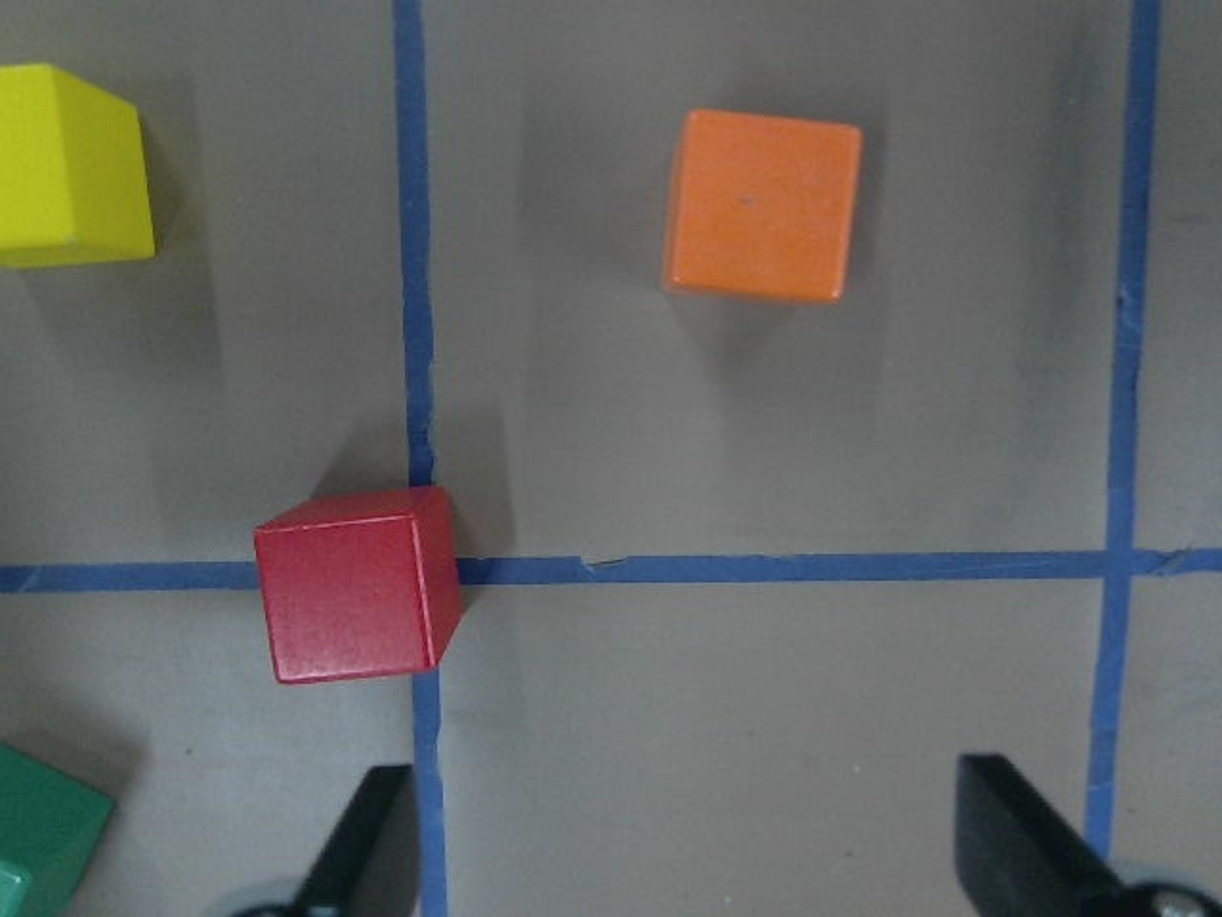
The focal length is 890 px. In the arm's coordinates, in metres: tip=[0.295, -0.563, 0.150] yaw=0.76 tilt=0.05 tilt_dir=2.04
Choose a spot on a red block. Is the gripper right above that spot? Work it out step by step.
Red block: at (358, 572)
Where the gripper would land: (644, 592)
Gap right in the picture: about -0.086 m
Gap up in the picture: about 0.020 m
Picture right, in the arm's axes = (cos(yaw), sin(yaw)) = (cos(0.76), sin(0.76)) = (0.725, 0.689)
Picture up, in the arm's axes = (-sin(yaw), cos(yaw)) = (-0.689, 0.725)
Move = gap right * picture right + gap up * picture up = -0.086 * (0.725, 0.689) + 0.020 * (-0.689, 0.725) = (-0.076, -0.045) m
New position = tip + move = (0.295, -0.563) + (-0.076, -0.045) = (0.219, -0.608) m
Length of the move = sqrt((-0.076)^2 + (-0.045)^2) = 0.088 m
Lined up (within 0.02 m)? 0.088 >= 0.02, so no
